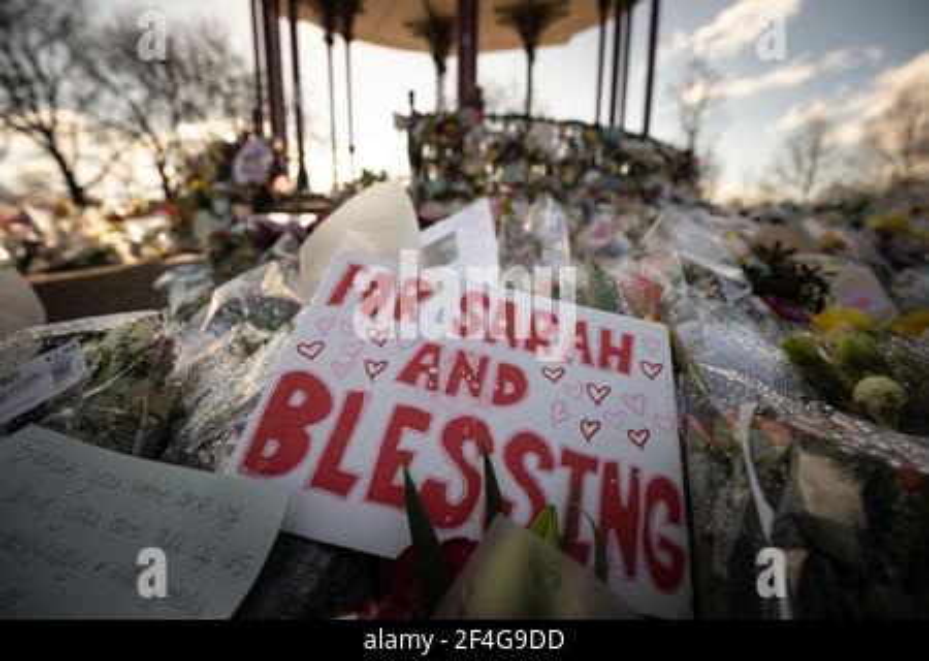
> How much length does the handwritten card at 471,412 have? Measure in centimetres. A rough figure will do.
28 cm.
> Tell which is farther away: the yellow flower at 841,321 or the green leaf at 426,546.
The yellow flower.
